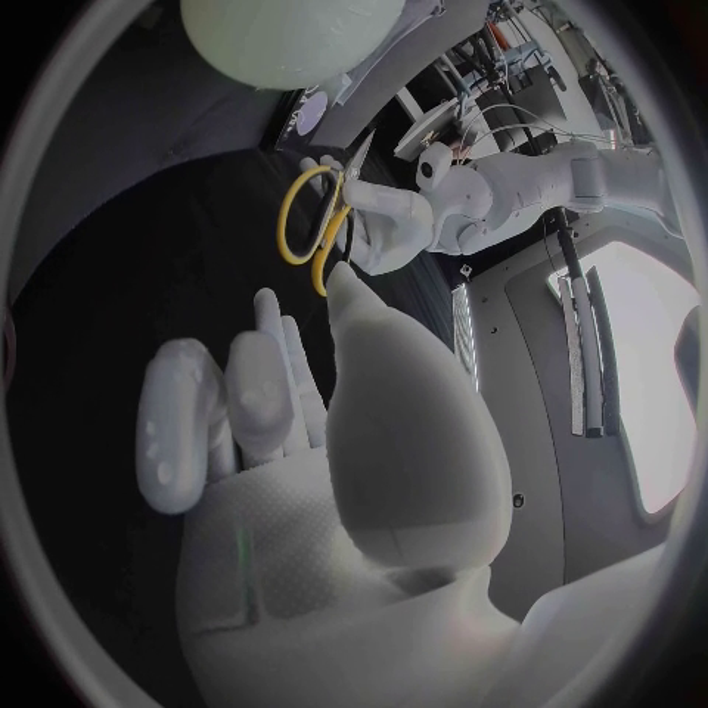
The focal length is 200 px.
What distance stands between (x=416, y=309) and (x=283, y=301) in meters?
1.144

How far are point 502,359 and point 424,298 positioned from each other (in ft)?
2.823

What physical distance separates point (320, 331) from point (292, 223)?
0.392 m

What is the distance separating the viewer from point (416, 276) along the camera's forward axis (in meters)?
1.647

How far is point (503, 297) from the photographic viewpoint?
1847mm

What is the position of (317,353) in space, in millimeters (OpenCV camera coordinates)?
(-112, 2, 710)

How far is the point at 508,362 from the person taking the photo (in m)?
1.423

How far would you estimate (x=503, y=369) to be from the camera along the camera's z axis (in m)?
1.422

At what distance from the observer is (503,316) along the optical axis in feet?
5.640

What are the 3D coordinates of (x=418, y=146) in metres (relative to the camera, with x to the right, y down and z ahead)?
(0.617, -1.472, 1.343)

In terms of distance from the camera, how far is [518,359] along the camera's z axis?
4.467 feet

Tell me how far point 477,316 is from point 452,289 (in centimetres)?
71.7

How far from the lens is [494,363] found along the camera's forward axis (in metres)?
1.519

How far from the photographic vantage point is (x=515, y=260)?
1.978 meters

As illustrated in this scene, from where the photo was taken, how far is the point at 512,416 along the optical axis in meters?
1.154

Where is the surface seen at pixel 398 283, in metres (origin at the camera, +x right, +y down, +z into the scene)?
(0.355, -0.391, 1.349)

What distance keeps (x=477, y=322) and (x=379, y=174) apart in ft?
5.434
